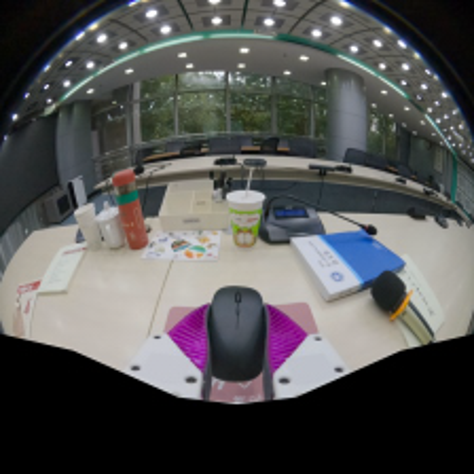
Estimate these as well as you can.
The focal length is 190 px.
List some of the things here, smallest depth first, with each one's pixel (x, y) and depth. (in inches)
- red mouse pad: [299, 314]; 11.8 in
- blue and white book: [341, 265]; 14.5 in
- green and white cup: [244, 206]; 16.1 in
- white bottle: [108, 221]; 16.6 in
- red bottle: [130, 212]; 16.8 in
- black conference microphone: [369, 229]; 17.8 in
- colorful sticker sheet: [195, 246]; 19.3 in
- beige storage box: [187, 206]; 22.6 in

